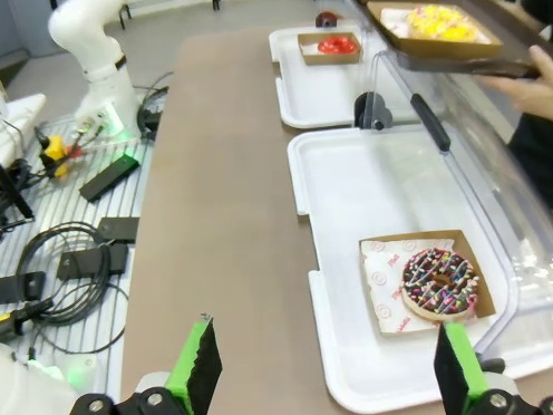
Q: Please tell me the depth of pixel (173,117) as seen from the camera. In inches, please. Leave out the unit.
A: 31.5
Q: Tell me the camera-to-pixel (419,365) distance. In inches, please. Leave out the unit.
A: 15.6
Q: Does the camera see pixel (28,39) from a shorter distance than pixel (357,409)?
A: No
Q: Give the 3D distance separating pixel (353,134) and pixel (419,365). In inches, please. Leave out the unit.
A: 15.6
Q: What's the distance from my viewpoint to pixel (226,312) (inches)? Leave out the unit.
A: 18.9
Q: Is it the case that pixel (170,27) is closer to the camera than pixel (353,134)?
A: No
